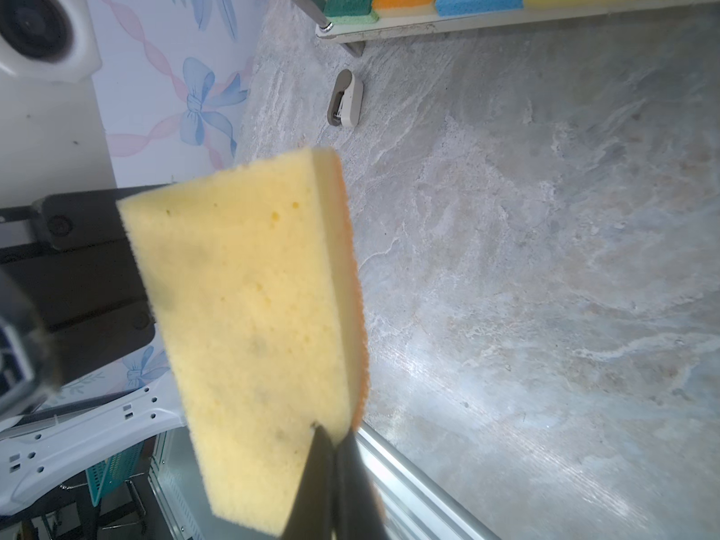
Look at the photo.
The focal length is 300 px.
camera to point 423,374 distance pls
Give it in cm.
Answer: 36.6 centimetres or so.
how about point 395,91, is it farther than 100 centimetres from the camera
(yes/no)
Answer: no
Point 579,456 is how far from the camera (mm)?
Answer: It's roughly 284 millimetres from the lens.
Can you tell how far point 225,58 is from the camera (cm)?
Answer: Around 58.1 centimetres.
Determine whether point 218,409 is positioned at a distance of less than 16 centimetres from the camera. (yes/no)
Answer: yes
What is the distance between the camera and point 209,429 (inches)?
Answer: 3.9 inches or so.
